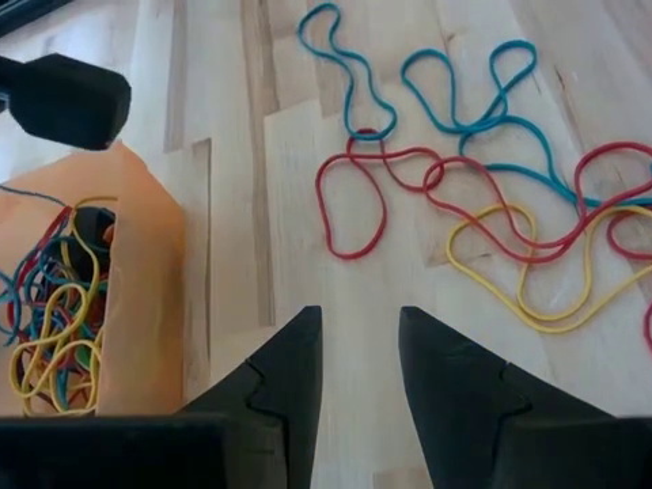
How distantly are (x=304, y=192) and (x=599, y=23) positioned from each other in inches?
7.74

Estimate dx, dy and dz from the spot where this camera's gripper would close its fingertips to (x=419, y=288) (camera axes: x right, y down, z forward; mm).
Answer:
(39, 3, 119)

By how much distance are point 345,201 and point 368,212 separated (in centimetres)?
1.7

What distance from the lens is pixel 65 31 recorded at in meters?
0.47

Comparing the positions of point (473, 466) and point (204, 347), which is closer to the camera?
point (473, 466)

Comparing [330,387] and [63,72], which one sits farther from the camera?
[330,387]

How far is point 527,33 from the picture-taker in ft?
0.88

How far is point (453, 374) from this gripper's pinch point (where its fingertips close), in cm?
3.9

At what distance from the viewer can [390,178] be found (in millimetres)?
261

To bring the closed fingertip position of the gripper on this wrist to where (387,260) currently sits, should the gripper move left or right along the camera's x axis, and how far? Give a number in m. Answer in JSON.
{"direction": "right", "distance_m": 0.025}

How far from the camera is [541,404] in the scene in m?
0.06

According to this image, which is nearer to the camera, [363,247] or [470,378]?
[470,378]

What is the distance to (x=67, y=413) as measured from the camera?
0.758ft

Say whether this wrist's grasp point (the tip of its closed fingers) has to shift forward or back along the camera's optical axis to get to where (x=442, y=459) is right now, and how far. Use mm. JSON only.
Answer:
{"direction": "back", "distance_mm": 31}

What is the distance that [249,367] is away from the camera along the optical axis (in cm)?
7.2

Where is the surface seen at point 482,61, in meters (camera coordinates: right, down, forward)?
(0.096, -0.112, 0.271)

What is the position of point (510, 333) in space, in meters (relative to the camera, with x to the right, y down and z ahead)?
(0.086, 0.042, 0.205)

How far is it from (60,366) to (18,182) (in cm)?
12.7

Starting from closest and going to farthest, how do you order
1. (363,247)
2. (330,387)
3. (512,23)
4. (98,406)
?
1. (98,406)
2. (330,387)
3. (363,247)
4. (512,23)

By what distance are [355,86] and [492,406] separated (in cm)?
27.0

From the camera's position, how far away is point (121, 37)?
430mm

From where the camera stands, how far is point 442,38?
0.29 metres

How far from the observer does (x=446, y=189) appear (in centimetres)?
24.5

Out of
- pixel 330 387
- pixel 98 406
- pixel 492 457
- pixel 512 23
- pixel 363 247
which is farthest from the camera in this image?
pixel 512 23

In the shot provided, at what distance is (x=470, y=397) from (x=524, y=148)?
0.675 ft

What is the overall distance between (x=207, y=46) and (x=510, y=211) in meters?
0.29

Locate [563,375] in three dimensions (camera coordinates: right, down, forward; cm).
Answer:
(10.3, 5.7, 19.1)
